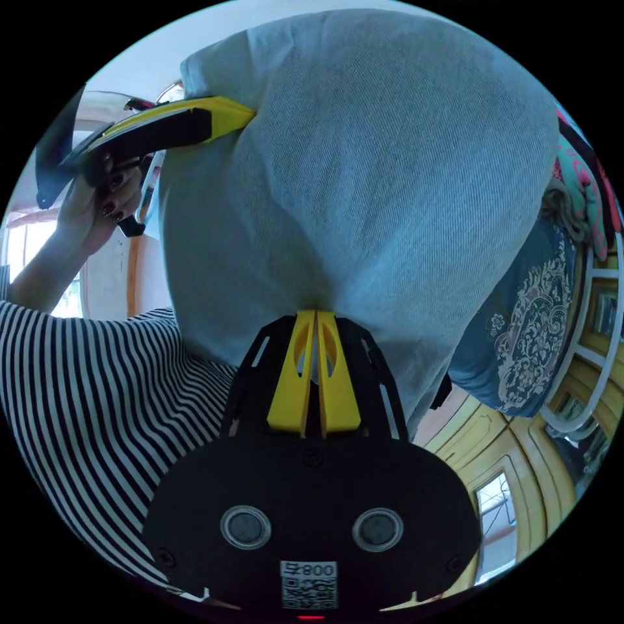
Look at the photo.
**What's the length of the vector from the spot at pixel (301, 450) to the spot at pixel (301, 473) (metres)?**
They're about 0.007 m apart.

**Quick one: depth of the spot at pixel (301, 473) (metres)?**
The spot at pixel (301, 473) sits about 0.040 m away.

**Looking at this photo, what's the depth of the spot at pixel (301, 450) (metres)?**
0.046 m or so.

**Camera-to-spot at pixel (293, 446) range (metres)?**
About 0.046 m.

